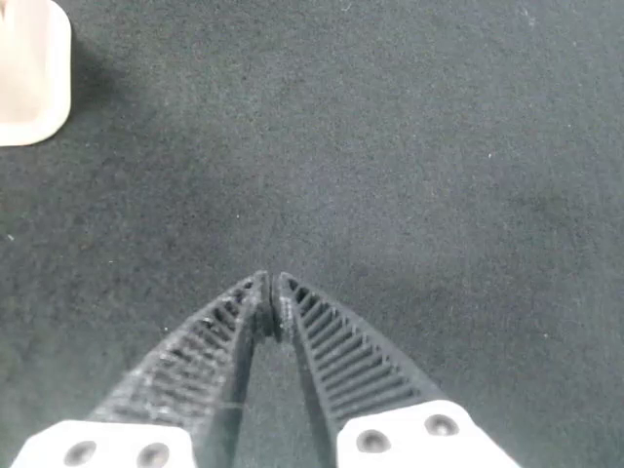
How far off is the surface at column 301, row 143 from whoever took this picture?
20.1 cm
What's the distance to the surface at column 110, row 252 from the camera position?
17.7 cm
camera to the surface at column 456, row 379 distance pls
17.9 cm
